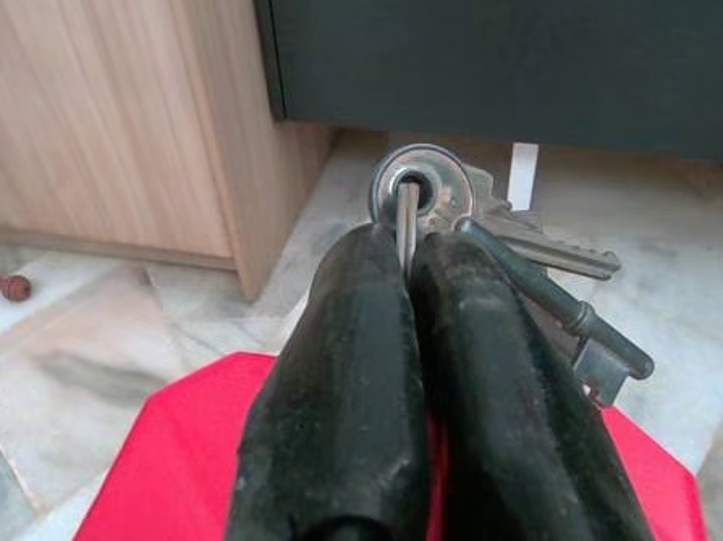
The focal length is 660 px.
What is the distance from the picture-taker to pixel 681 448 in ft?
2.54

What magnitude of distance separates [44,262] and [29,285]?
0.06m

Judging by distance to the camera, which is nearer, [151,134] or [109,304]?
[151,134]

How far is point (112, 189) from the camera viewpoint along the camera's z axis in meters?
0.87

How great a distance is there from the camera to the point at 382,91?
2.816ft

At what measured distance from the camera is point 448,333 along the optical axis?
0.220 ft

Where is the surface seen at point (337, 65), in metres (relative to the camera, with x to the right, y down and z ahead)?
(-0.033, -0.270, 0.846)

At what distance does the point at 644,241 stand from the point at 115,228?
0.81 meters

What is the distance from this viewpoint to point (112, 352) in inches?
35.72

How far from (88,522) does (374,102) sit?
688 mm

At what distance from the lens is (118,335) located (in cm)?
92.8

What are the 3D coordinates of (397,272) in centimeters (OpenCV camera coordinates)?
(0.4, 0.0, 7.7)

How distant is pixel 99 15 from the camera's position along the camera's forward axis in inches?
26.88

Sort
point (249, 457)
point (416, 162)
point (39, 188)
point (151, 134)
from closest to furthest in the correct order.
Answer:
1. point (249, 457)
2. point (416, 162)
3. point (151, 134)
4. point (39, 188)

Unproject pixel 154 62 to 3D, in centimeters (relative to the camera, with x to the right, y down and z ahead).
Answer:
(-22.8, -22.9, 70.7)

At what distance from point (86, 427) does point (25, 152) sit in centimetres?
37.0

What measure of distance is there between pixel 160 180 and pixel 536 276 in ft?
2.54

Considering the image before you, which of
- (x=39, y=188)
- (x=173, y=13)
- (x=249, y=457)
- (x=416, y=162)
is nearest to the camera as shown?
(x=249, y=457)

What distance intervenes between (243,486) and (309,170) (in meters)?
1.06

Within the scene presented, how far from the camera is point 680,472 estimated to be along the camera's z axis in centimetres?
29.4

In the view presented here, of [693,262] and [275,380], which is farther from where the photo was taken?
[693,262]

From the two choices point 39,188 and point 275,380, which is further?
point 39,188

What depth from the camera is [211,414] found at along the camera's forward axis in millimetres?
326
